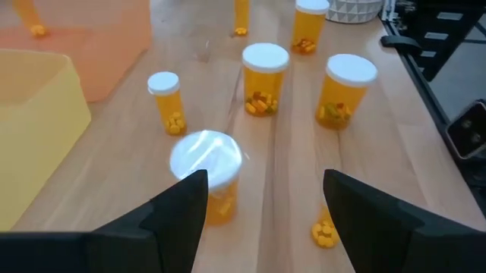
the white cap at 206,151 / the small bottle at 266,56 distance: 12.3 cm
